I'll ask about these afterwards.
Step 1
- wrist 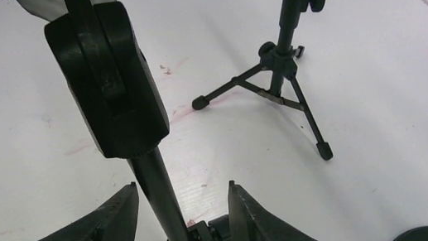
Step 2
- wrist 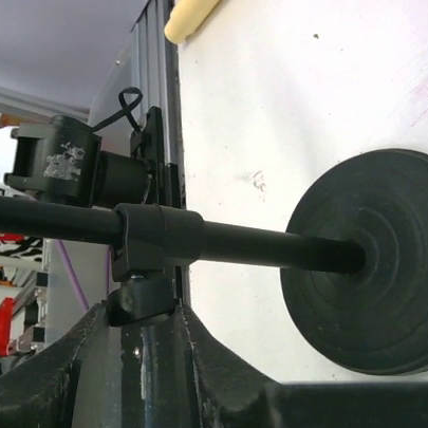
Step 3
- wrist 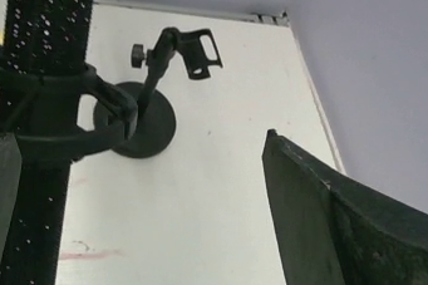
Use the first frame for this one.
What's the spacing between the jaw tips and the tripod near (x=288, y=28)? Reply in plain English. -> Straight-line range from the fingertips to the tripod near (x=288, y=28): 23.9cm.
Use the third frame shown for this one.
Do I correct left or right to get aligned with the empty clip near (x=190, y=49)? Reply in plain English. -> Compared with the jaws, the empty clip near (x=190, y=49) is off to the right.
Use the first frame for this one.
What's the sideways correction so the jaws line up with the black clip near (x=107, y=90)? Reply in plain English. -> Seen from the wrist camera, the black clip near (x=107, y=90) is offset from the fingertips by 2.5cm left.
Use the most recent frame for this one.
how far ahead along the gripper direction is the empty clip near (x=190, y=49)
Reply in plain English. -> Looking down the gripper's axis, the fingertips are behind the empty clip near (x=190, y=49) by 29.0cm.
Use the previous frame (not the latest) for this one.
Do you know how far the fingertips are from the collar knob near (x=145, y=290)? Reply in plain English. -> The gap from the gripper tips to the collar knob near (x=145, y=290) is around 1.1cm.
